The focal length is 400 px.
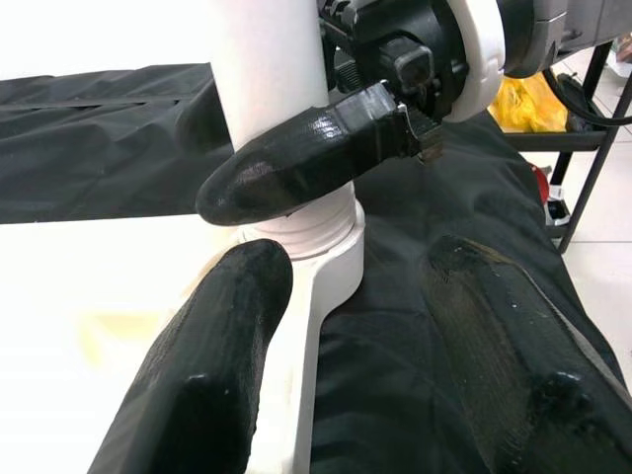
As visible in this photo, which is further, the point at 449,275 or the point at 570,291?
the point at 570,291

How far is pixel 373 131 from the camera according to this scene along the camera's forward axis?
126 mm

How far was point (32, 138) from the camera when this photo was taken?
0.338m

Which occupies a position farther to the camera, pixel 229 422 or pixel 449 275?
pixel 449 275

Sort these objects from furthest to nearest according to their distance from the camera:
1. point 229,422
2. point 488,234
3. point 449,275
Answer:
1. point 488,234
2. point 449,275
3. point 229,422

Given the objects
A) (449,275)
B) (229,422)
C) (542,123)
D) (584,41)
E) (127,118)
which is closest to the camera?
(229,422)

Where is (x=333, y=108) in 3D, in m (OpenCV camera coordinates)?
(0.004, -0.041, 0.127)

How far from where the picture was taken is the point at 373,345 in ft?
0.535

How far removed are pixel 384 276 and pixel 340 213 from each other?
4.3 cm

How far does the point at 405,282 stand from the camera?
7.28 inches

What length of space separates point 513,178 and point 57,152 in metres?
0.337

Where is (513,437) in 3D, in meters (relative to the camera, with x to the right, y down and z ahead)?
(0.030, 0.031, 0.061)

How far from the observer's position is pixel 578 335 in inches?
2.44

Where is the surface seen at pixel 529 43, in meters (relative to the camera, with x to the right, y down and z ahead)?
(0.080, -0.074, 0.152)

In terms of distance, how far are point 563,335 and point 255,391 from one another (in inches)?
1.92

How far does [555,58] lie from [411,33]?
0.233ft

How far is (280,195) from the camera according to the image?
0.435 feet

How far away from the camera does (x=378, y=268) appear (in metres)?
0.195

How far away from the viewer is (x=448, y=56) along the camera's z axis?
0.137 meters

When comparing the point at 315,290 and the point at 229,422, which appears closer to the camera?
the point at 229,422

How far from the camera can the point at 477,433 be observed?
72 millimetres

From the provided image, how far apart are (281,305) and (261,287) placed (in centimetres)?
1.5

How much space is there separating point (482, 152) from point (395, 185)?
6.7 centimetres
